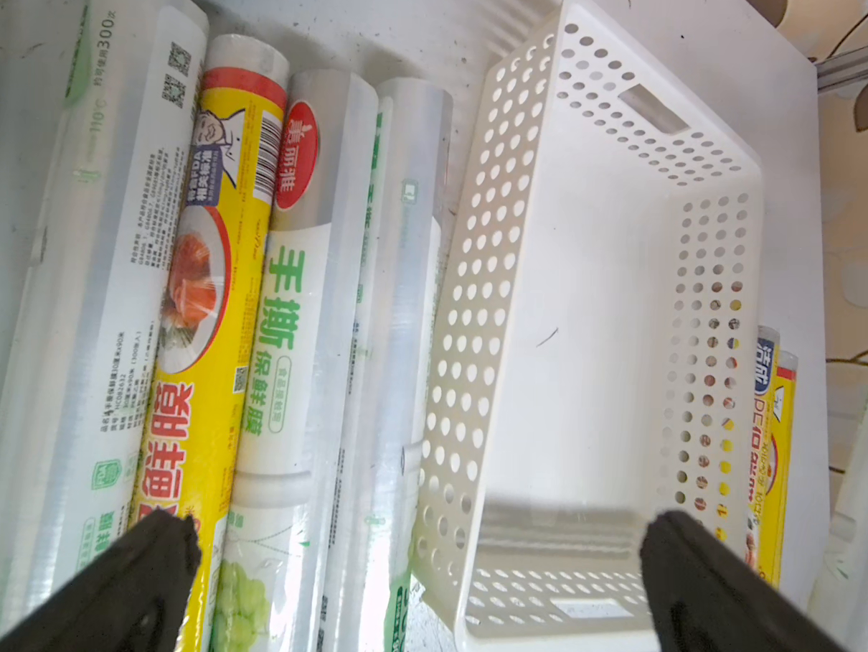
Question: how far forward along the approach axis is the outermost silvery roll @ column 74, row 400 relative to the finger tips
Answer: 7.1 centimeters or so.

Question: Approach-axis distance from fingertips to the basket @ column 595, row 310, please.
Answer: The basket @ column 595, row 310: 27.0 centimeters.

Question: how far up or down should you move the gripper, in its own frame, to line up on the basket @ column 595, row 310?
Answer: The gripper should go 12.2 centimeters down.

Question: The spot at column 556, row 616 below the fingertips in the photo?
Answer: Yes.

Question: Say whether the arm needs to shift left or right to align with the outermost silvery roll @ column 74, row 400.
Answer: That's left.

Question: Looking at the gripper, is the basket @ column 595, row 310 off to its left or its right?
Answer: Hmm, right.

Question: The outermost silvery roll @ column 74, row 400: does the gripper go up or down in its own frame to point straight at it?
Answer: The gripper should go down.

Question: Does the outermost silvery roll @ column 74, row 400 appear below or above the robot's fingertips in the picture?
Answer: In the picture, the outermost silvery roll @ column 74, row 400 is above the robot's fingertips.

